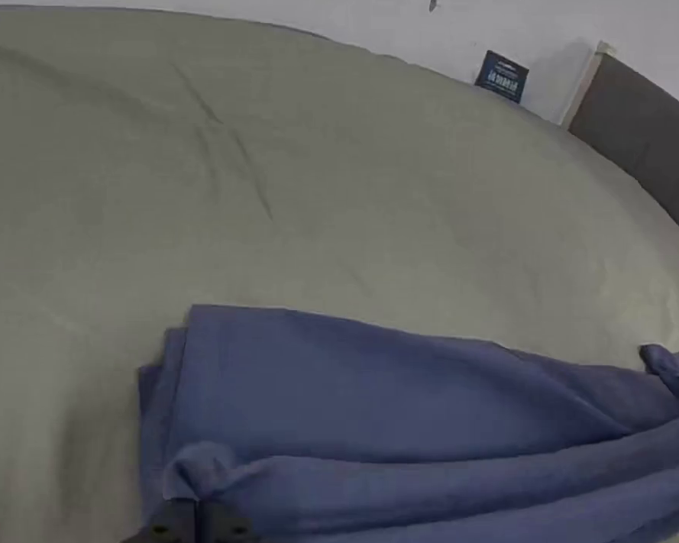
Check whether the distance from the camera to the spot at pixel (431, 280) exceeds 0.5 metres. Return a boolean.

false

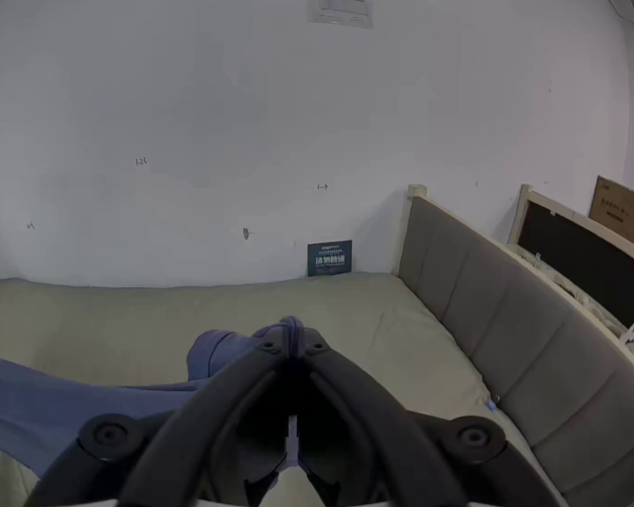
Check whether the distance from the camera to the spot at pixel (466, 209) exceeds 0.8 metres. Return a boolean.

true

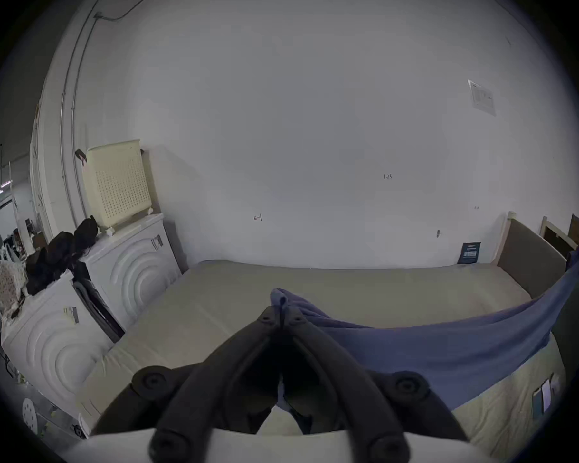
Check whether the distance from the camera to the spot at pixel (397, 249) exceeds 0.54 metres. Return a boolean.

true

